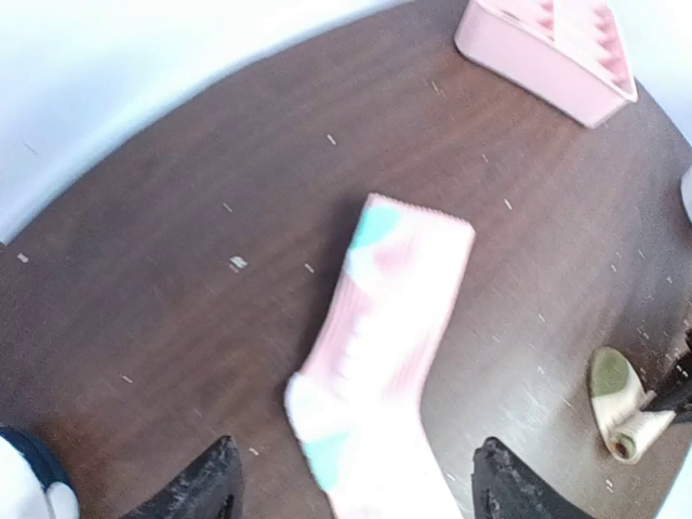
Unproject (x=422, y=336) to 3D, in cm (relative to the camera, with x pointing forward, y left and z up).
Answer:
(25.7, -4.8, -4.8)

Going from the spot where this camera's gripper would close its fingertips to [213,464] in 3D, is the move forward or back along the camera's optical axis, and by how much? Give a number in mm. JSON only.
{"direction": "back", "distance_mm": 18}

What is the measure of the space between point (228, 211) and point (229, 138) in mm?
74

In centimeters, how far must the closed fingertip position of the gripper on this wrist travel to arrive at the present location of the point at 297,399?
15.3

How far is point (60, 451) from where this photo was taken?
20.1 centimetres

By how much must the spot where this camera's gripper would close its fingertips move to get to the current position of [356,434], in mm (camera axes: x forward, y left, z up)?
(146, 1, -62)

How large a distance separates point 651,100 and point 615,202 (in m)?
0.351

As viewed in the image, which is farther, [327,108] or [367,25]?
[367,25]

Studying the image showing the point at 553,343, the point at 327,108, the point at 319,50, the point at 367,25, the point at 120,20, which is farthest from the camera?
the point at 367,25

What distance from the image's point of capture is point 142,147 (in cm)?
28.6

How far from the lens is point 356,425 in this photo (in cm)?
24.0

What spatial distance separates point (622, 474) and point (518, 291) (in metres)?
0.238

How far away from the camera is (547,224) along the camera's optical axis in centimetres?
33.3

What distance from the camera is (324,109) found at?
1.072 ft

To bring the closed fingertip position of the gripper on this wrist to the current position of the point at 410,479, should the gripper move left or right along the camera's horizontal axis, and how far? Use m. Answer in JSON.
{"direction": "right", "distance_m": 0.040}

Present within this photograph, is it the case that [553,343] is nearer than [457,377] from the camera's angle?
No

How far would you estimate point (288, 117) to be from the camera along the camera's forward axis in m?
0.318

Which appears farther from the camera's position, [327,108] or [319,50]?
[319,50]

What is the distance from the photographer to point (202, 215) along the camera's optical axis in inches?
10.92

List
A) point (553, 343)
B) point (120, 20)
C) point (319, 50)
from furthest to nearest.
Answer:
point (319, 50) > point (553, 343) > point (120, 20)

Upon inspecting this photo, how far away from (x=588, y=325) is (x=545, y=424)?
0.109 m

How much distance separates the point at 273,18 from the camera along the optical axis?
328 millimetres

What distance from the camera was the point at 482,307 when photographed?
295 millimetres

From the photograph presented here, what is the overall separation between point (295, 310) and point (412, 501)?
17.1 cm

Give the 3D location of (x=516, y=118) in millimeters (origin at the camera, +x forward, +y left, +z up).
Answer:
(370, -186, 176)

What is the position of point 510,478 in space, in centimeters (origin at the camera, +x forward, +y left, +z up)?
(6.9, -3.6, -4.8)

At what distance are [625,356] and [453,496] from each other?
0.236m
